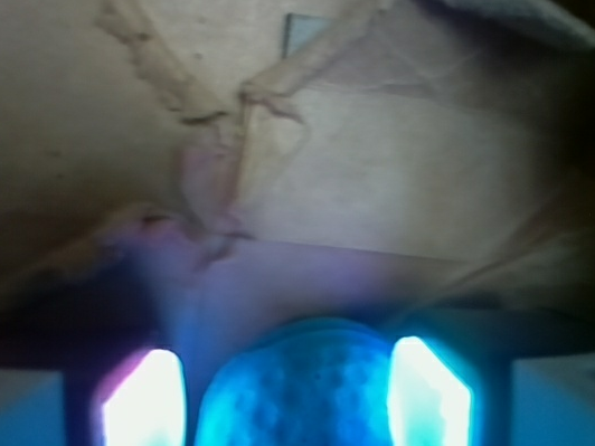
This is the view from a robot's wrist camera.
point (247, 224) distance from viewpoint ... 6.3 centimeters.
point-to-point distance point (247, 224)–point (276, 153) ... 1.3 centimeters.
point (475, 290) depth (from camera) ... 7.5 centimeters.
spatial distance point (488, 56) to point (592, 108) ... 2.7 centimeters.
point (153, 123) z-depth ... 5.6 centimeters.
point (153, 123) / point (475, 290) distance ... 6.8 centimeters.
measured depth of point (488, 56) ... 6.9 centimeters.
